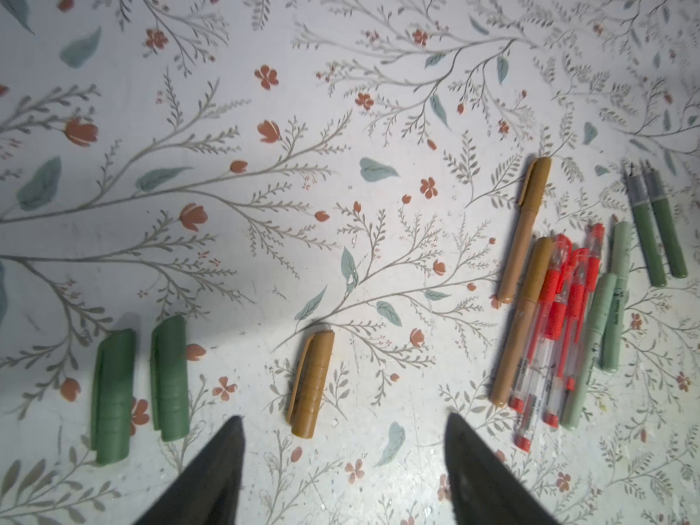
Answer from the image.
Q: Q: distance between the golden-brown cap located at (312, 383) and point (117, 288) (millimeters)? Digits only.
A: 118
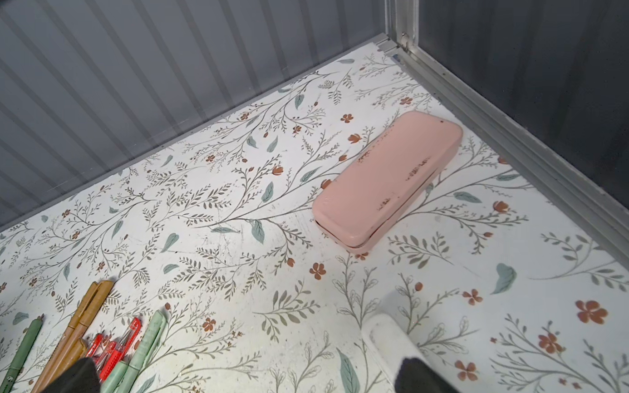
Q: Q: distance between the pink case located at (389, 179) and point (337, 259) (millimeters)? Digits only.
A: 91
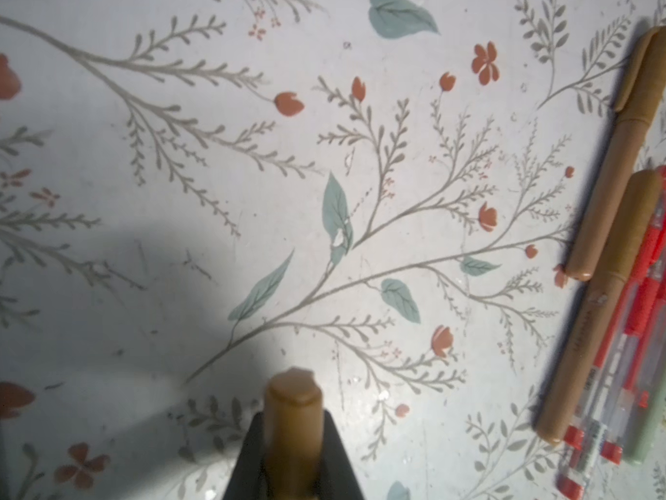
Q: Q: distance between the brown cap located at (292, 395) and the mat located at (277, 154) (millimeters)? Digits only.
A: 68
